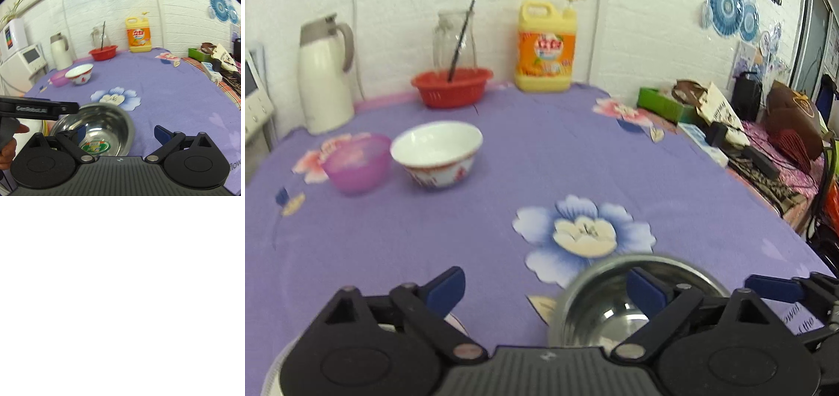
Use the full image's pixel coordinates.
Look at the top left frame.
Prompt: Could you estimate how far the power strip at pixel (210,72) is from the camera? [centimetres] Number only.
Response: 43.3

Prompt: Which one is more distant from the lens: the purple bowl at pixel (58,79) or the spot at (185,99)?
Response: purple bowl at pixel (58,79)

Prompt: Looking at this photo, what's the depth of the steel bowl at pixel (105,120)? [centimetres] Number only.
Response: 19.0

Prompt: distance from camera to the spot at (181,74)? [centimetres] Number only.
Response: 33.7

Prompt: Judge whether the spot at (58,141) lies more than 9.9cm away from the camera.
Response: No.

